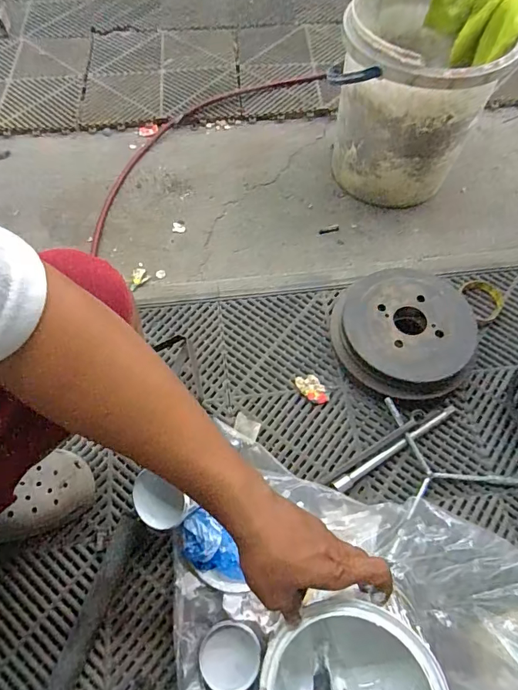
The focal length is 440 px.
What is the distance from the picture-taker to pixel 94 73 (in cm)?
114.4

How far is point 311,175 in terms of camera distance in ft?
3.279

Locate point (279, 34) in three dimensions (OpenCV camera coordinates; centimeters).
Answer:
(5.7, -86.9, 123.2)

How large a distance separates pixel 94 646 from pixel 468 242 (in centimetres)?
94.0

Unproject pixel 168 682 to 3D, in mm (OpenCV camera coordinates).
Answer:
(-118, 439, 562)

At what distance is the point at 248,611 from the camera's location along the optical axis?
581mm

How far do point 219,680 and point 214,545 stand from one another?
154 mm

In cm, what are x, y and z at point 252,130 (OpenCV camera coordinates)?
(-1.8, -53.0, 108.3)

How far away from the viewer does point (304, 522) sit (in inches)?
14.81

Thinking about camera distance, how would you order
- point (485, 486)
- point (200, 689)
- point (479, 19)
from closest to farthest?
point (200, 689) < point (485, 486) < point (479, 19)

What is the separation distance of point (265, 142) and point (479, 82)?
49.6cm

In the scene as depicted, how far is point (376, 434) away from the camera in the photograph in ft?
2.363

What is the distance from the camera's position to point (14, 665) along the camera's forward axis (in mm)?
559

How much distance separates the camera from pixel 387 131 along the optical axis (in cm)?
81.0

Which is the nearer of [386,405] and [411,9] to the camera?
[386,405]

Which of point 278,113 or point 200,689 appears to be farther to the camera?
point 278,113

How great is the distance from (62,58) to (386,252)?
1022mm

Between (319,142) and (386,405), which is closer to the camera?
(386,405)

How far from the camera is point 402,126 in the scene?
788 mm

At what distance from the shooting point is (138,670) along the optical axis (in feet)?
1.856

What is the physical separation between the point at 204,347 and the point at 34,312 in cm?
53.1

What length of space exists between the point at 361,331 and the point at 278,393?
0.172 metres

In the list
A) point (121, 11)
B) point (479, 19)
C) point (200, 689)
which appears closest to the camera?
point (200, 689)
